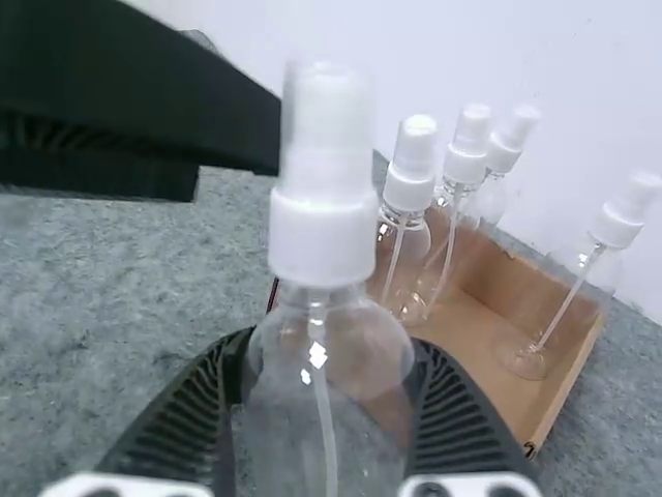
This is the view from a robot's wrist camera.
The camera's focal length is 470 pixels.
* **the bottle at (323,351) distance to camera:** 11.1 cm
* **real distance the bottle at (323,351) to the spot at pixel (473,175):** 21.4 cm
* **more distant: the spot at pixel (381,360) or the spot at pixel (608,448):** the spot at pixel (608,448)
* **distance from camera to the spot at pixel (644,405):** 33.2 cm
* **the spot at pixel (276,25) depth from viewpoint:** 69.3 cm
